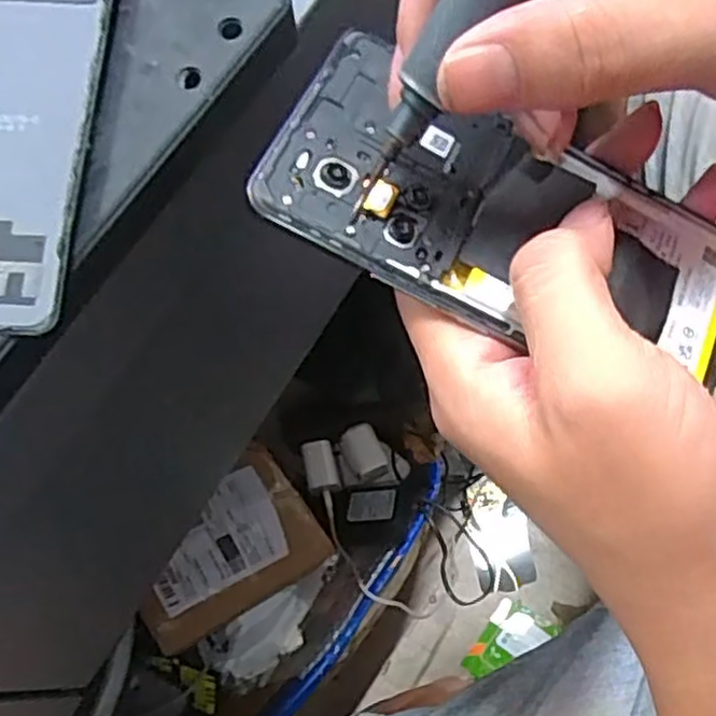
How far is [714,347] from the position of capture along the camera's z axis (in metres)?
0.216

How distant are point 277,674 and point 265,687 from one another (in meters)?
0.015

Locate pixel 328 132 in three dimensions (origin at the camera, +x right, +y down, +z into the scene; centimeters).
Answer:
(-0.5, -6.0, 22.8)

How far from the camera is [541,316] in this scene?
18.1 cm

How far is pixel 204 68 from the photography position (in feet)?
0.806

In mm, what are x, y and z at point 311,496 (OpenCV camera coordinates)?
(-35, 128, 675)

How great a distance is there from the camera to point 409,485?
28.02 inches

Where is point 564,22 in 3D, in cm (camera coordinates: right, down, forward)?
(4.8, -7.2, 17.7)

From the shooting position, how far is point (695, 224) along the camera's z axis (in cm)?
23.4

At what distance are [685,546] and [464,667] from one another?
0.741 meters

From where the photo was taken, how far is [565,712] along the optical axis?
37.3 centimetres

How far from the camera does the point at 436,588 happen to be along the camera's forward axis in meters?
0.881

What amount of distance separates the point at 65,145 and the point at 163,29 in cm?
4.7

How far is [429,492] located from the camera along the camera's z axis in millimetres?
710

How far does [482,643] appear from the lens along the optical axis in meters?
0.845
